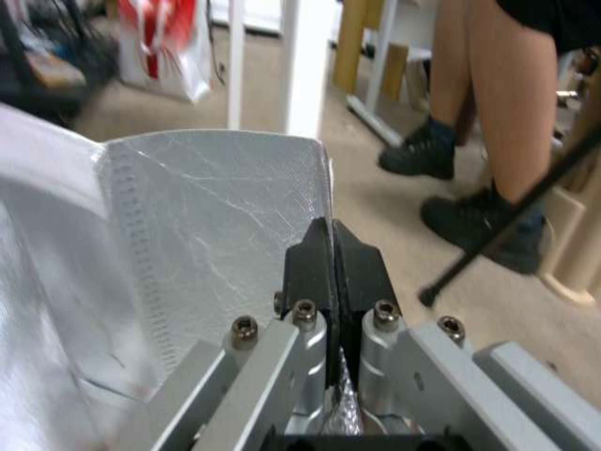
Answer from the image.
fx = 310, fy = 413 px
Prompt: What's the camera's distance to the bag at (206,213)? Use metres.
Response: Maybe 0.178 m.

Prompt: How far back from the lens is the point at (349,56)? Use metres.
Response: Estimated at 1.761 m.

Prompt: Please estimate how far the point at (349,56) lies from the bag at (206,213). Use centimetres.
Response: Just about 177.8 cm.

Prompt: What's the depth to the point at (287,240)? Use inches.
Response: It's roughly 6.9 in from the lens.

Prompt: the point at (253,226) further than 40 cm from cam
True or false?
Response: False

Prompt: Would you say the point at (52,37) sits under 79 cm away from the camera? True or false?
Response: False

